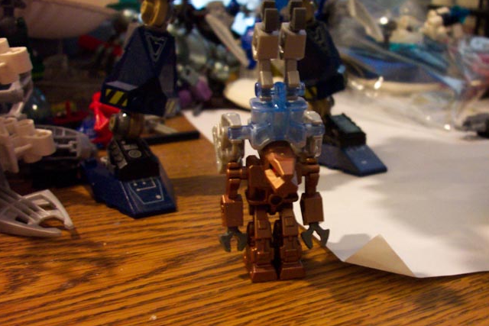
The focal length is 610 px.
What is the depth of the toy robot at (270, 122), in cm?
19.2
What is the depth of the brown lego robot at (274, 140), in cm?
19.2
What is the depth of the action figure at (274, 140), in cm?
19.2
